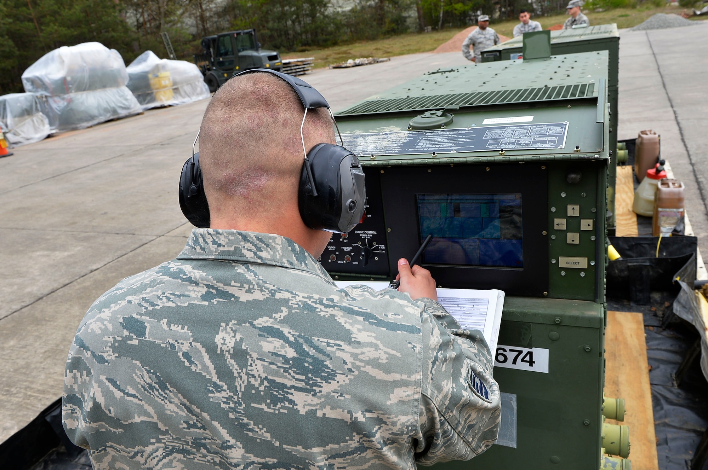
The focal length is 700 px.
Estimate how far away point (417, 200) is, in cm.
123.1
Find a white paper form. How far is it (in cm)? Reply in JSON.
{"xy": [462, 308], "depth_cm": 117.6}
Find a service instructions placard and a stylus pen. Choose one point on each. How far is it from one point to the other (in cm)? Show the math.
Service instructions placard: pixel (458, 139), depth ≈ 119.6 cm
Stylus pen: pixel (413, 260), depth ≈ 120.5 cm
Gap in the image plane ≈ 22.1 cm
Depth gap = 120.5 − 119.6 = 0.9 cm
Distance = √(gap in the image plane² + depth gap²) = √(22.1² + 0.9²) = 22.1 cm
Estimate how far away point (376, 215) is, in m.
1.271
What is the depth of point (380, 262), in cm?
132.6
